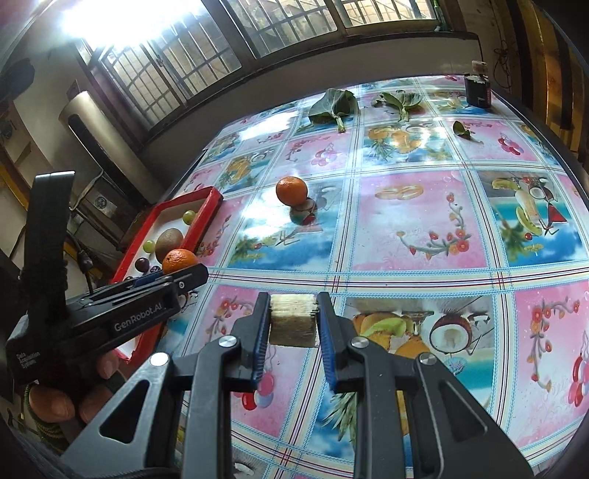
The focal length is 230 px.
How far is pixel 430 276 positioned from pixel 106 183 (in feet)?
6.545

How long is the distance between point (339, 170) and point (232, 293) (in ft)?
0.659

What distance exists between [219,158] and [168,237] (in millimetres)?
295

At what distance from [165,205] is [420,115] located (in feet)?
1.711

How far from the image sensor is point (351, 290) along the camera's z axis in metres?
0.178

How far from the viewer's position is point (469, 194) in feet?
0.577

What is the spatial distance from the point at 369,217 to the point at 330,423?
18.5cm

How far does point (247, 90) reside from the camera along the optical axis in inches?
45.08

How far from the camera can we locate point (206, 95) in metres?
1.294

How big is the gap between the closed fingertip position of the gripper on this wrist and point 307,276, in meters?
0.077

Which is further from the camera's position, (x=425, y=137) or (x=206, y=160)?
(x=206, y=160)

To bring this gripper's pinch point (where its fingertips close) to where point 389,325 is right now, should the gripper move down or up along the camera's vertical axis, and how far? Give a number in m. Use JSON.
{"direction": "down", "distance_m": 0.024}

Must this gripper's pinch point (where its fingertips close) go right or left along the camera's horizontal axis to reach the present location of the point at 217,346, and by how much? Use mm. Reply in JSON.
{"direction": "left", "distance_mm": 29}

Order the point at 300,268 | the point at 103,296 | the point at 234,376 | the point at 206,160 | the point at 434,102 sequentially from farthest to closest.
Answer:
the point at 206,160
the point at 434,102
the point at 300,268
the point at 103,296
the point at 234,376

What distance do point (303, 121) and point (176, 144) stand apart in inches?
61.42

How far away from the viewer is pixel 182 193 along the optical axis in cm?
48.7

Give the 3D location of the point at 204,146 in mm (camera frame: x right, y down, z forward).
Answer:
(-671, -739, 1532)

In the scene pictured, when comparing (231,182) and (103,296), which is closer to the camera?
(103,296)

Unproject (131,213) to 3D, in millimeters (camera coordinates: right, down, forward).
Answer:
(-1293, -243, 1493)

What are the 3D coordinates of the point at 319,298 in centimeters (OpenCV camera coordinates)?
(1.4, 2.8, 11.1)

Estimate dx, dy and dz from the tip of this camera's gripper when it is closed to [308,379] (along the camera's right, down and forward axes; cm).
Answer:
(1.1, 6.4, 1.7)

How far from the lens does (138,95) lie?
1.413 meters

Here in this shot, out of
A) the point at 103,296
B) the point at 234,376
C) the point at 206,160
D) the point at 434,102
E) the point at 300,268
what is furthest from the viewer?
the point at 206,160

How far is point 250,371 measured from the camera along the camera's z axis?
69mm

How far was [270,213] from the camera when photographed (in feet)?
0.933

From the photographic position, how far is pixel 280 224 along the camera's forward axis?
0.263 metres

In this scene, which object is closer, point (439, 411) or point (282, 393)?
point (439, 411)
